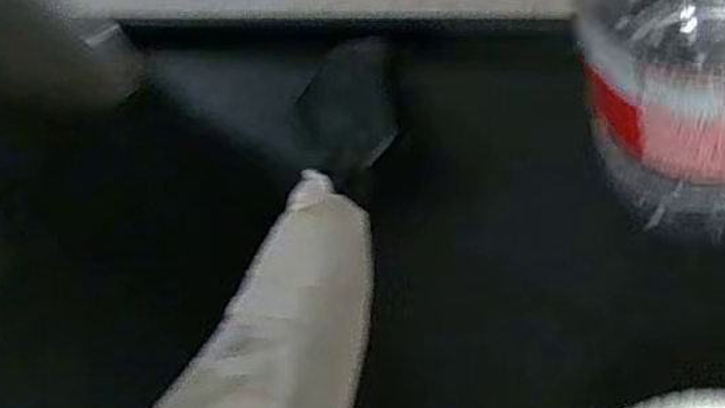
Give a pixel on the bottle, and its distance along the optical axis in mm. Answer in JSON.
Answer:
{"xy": [716, 34], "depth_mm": 155}

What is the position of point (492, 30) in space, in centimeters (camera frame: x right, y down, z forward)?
(4.3, -5.6, 28.1)

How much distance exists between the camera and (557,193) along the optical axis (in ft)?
0.868

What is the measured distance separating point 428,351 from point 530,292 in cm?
3.6

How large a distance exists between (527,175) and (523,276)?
0.105ft

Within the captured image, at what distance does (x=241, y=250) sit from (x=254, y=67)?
63 millimetres

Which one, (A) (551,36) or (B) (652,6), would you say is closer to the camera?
(B) (652,6)

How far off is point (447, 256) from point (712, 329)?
0.278 feet

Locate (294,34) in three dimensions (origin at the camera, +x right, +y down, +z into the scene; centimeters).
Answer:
(-2.0, -5.5, 30.1)

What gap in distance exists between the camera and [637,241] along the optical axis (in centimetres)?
25.3

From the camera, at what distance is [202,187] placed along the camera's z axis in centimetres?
29.4

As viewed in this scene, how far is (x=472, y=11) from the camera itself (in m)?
0.290

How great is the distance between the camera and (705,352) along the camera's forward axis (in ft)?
0.770

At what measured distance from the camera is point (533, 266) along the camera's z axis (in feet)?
0.856

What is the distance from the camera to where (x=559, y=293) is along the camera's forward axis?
0.839 feet

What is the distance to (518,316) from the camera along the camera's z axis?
0.258 metres
